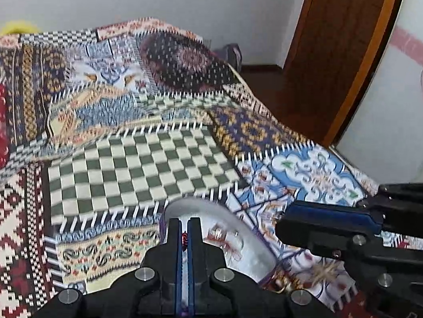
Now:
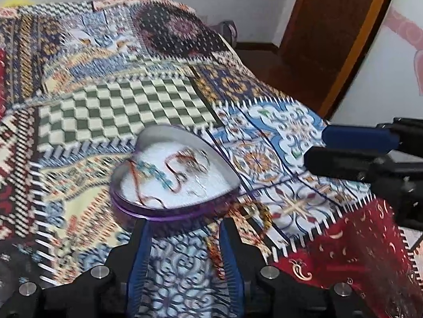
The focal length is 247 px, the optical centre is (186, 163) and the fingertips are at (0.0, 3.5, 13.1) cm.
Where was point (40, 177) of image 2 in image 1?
[56, 254]
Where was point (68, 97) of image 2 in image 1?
[78, 155]
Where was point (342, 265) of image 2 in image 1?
out of view
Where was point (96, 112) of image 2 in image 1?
[112, 175]
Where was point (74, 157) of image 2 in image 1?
[92, 232]
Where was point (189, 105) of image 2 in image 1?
[210, 162]
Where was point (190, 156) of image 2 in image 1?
[221, 239]
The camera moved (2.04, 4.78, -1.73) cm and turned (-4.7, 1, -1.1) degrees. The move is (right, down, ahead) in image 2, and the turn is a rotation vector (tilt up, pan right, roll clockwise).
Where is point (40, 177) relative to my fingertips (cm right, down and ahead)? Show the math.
In image 1: (56, 254)
Lens distortion: too large to triangulate
Depth by eye ≈ 19.8 cm
Right of the camera ≈ -13.5 cm
Down from the camera ≈ 1.3 cm
From the fingertips = (right, down, depth) − fingertips = (-13.5, 1.3, 19.8) − (0.0, 3.5, 13.1) = (-13.5, -2.2, 6.7) cm
Between the fingers? no
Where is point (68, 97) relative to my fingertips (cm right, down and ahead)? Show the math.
In image 1: (78, 155)
Lens distortion: too large to triangulate
Depth by eye ≈ 25.9 cm
Right of the camera ≈ -13.9 cm
Down from the camera ≈ -7.7 cm
From the fingertips = (right, down, depth) − fingertips = (-13.9, -7.7, 25.9) − (0.0, 3.5, 13.1) = (-13.9, -11.2, 12.8) cm
Between the fingers? no
